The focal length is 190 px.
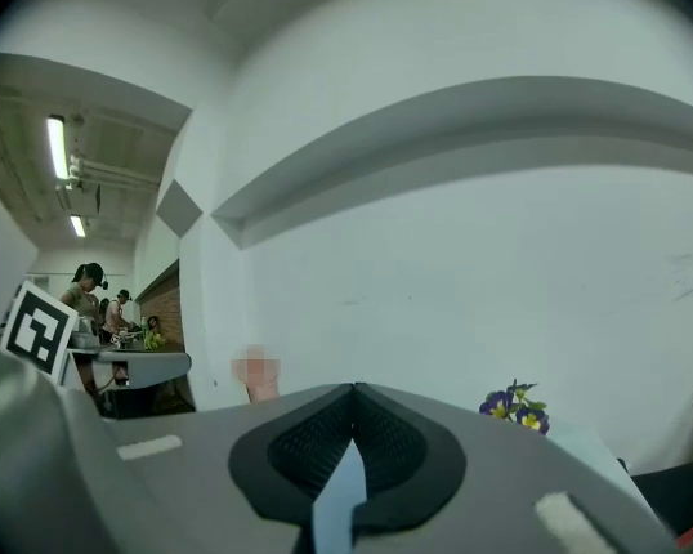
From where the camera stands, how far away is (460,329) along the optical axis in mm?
409

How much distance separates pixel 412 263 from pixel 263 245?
23.84 inches

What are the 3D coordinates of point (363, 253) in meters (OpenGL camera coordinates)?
(0.049, 0.068, -0.546)

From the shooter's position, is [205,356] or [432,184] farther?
[205,356]

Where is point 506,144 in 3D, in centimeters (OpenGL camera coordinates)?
(40.3, 34.4, -35.1)

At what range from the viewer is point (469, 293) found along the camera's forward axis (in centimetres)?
40.4

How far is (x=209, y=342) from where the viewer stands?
0.673 meters

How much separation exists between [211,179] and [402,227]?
0.876 m

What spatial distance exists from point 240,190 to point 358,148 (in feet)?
1.437

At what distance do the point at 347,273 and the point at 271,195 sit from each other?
44.0 cm

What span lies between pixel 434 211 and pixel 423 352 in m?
0.358

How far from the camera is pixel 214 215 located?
764 millimetres

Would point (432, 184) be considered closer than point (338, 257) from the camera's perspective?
Yes

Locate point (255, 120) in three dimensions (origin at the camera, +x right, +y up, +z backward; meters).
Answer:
(-0.366, 0.626, -0.622)

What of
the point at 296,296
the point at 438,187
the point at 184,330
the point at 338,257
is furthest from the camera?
the point at 184,330

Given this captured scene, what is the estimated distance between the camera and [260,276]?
0.779m

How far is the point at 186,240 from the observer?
846 mm

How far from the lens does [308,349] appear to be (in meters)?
0.635

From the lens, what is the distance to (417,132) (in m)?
0.431

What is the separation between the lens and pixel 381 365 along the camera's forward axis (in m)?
0.501

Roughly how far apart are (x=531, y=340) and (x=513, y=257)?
0.199 metres

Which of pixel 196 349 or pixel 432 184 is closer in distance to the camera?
pixel 432 184

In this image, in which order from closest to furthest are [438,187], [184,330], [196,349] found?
[438,187] < [196,349] < [184,330]
